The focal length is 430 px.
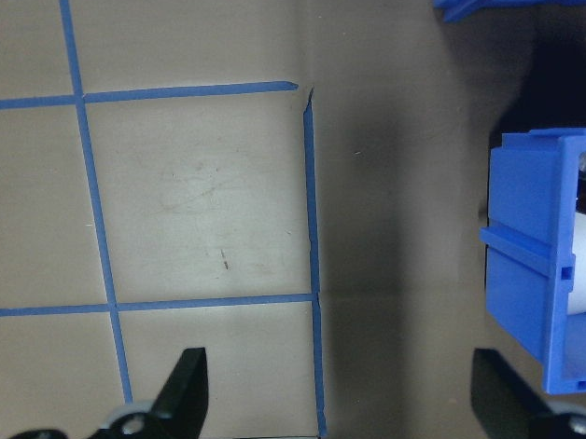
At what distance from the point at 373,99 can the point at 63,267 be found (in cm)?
39.8

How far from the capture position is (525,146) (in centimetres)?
38.1

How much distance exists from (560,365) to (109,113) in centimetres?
48.8

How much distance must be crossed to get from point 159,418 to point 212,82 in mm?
399

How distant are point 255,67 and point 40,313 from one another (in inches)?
15.05

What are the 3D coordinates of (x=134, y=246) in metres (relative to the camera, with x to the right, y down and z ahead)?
(-0.181, 0.031, 0.494)

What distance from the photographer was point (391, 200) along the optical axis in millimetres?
477

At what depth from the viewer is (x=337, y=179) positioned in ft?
1.549

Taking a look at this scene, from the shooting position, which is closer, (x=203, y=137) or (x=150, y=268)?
(x=203, y=137)

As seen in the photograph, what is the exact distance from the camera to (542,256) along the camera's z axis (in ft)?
1.121

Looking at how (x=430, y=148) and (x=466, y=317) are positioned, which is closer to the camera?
(x=430, y=148)

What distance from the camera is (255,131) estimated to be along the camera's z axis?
1.517 ft

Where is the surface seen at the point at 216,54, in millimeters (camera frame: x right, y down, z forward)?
(-79, -170, 446)

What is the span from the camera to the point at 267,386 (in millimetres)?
532

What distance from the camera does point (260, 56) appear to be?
445 mm

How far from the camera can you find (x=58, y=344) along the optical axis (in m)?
0.524

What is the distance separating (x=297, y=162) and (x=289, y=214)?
0.193 ft

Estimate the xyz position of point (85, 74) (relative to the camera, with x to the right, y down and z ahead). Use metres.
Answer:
(-0.217, -0.152, 0.452)

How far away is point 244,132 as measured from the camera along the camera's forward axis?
463 millimetres

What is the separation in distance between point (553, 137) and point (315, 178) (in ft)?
0.739
